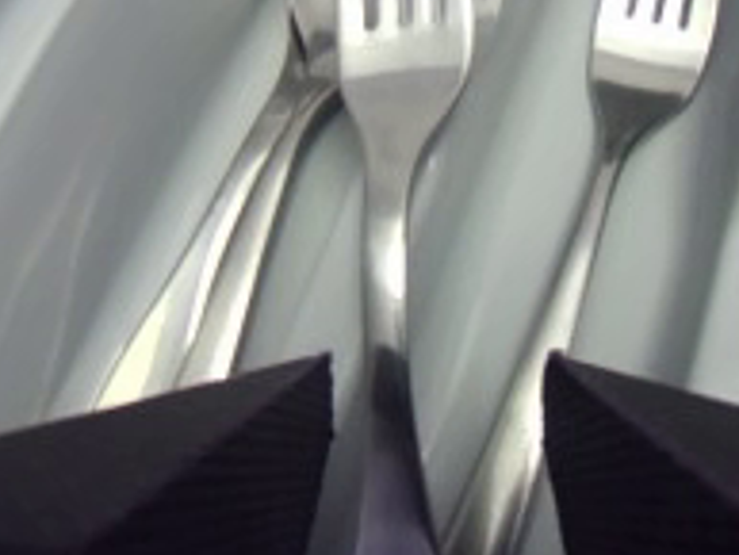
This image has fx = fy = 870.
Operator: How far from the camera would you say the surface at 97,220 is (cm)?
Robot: It's 17.0 centimeters away.
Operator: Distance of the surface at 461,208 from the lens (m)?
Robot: It's about 0.156 meters away.
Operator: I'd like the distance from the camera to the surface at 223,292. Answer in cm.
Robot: It's 17.2 centimeters away.
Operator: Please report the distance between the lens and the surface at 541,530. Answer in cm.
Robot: The surface at 541,530 sits about 13.7 centimeters away.
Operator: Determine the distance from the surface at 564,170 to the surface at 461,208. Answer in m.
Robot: I'd say 0.026 meters.
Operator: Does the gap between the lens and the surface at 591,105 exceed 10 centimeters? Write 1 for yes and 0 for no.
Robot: 1
